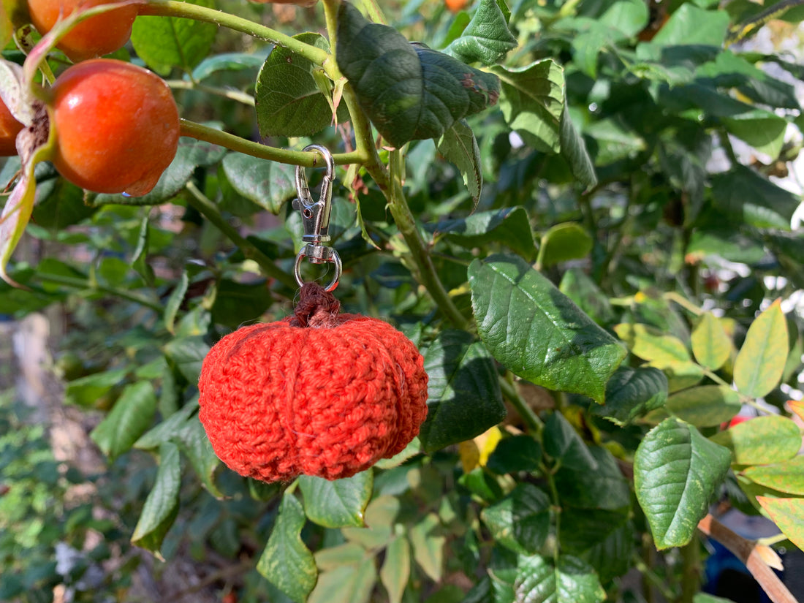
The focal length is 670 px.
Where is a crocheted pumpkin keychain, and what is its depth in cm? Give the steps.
Pixel: (312, 378)
Edge pixels: (292, 477), (327, 150)
Span in the image = sqrt((327 - 292)**2 + (477 - 150)**2) = 329 px
Physical span ~ 7.5 cm
Distance from the camera = focal length * physical span / span in the image = 670 * 7.5 / 329 = 15.3 cm
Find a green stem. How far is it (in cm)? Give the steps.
Pixel: (263, 148)
Edge pixels: (181, 130), (361, 162)
Span in the image = sqrt((361 - 181)**2 + (162 - 130)**2) = 183 px
Physical span ~ 3.8 cm
Distance from the camera = focal length * physical span / span in the image = 670 * 3.8 / 183 = 13.9 cm
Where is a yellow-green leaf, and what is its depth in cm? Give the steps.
Pixel: (762, 354)
Edge pixels: (750, 395), (779, 300)
Span in the image = sqrt((779 - 750)**2 + (395 - 300)**2) = 99 px
Physical span ~ 3.5 cm
Distance from the camera = focal length * physical span / span in the image = 670 * 3.5 / 99 = 23.7 cm
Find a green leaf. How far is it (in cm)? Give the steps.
Pixel: (539, 328)
Edge pixels: (468, 267), (604, 384)
Span in the image = sqrt((604 - 468)**2 + (384 - 267)**2) = 179 px
Physical span ~ 4.7 cm
Distance from the camera = focal length * physical span / span in the image = 670 * 4.7 / 179 = 17.6 cm
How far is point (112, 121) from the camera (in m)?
0.12
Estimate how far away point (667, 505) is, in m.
0.18
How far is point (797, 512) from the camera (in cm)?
18.7
